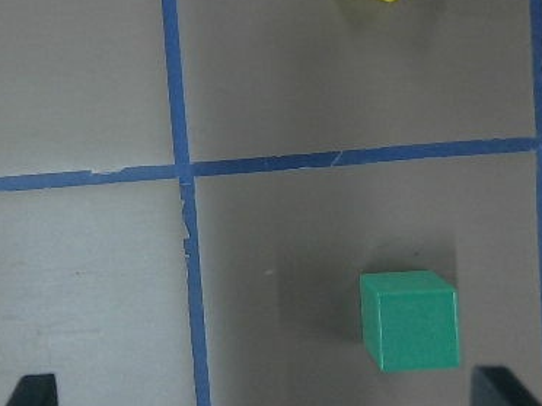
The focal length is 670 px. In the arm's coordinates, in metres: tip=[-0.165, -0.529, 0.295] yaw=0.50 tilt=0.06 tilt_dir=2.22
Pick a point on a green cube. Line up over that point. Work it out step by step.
Green cube: at (408, 307)
Where the gripper would land: (229, 207)
Offset right in the picture ~ 0.108 m
Offset up in the picture ~ -0.055 m
Picture right, in the arm's axes = (cos(yaw), sin(yaw)) = (cos(0.50), sin(0.50)) = (0.878, 0.479)
Picture up, in the arm's axes = (-sin(yaw), cos(yaw)) = (-0.479, 0.878)
Move = offset right * picture right + offset up * picture up = 0.108 * (0.878, 0.479) + (-0.055) * (-0.479, 0.878) = (0.121, 0.003) m
Goal = tip + move = (-0.165, -0.529) + (0.121, 0.003) = (-0.044, -0.526) m
Length of the move = sqrt(0.121**2 + 0.003**2) = 0.121 m
Lined up to begin with (within 0.02 m)? 0.121 >= 0.02, so no
